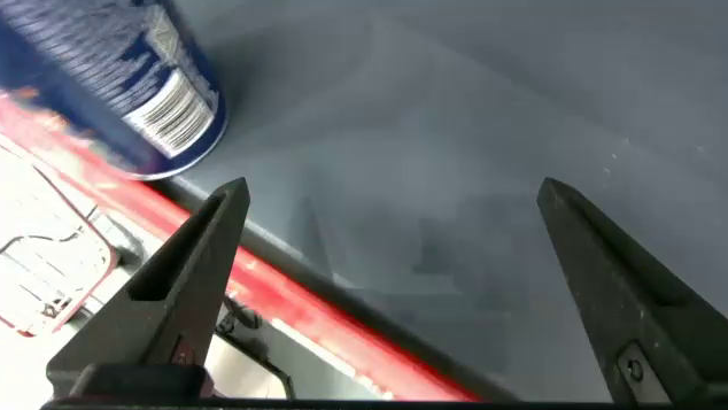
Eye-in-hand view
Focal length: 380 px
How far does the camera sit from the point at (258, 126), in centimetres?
It's roughly 18.0 cm from the lens.

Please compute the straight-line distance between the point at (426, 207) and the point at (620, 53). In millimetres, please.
Just about 145 mm.

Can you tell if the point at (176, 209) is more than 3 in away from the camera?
Yes

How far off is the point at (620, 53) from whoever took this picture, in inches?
The depth is 8.1 in.

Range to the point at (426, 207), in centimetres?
17.1 cm or so.

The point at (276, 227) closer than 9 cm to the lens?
No

